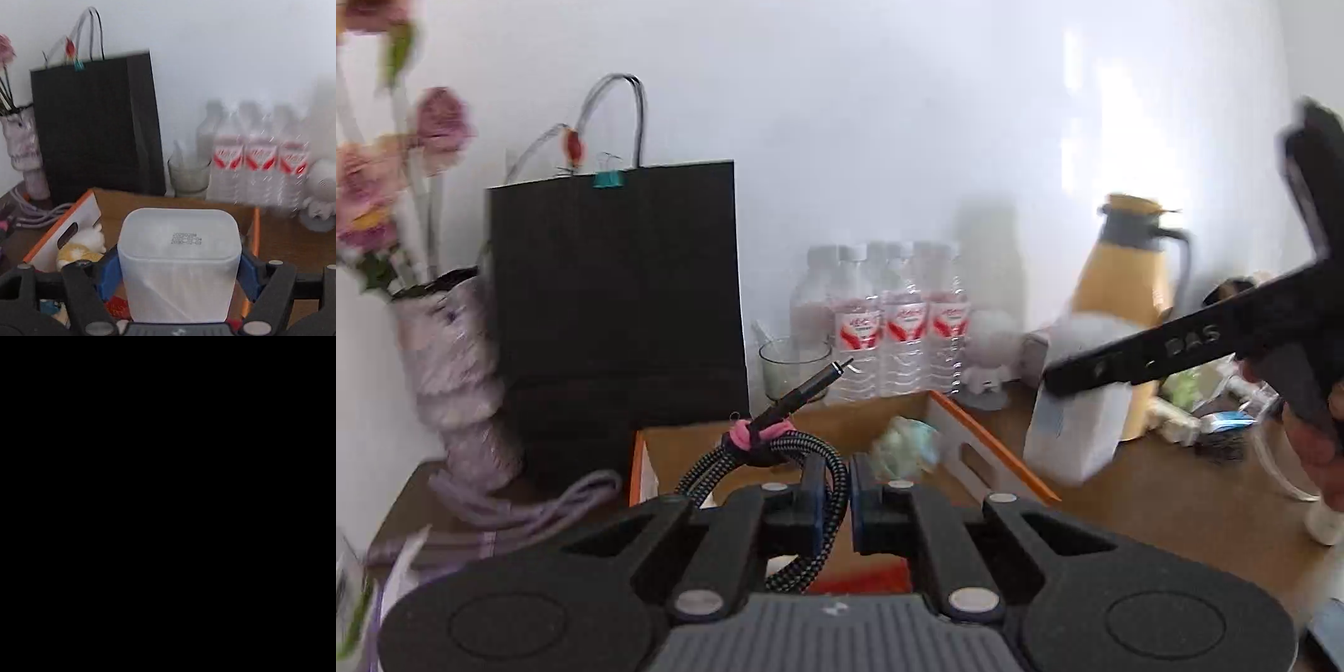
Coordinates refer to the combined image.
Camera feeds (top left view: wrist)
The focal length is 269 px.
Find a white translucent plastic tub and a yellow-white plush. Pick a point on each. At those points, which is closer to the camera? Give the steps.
White translucent plastic tub: pixel (181, 251), depth ≈ 11.1 cm
Yellow-white plush: pixel (82, 247), depth ≈ 39.1 cm
Comparison: 11.1 < 39.1
Answer: white translucent plastic tub
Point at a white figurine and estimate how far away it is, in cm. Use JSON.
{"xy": [323, 193], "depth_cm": 43.5}
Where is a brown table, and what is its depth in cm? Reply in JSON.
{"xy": [305, 251], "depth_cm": 42.3}
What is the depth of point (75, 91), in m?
0.439
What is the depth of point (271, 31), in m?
0.387
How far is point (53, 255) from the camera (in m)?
0.401
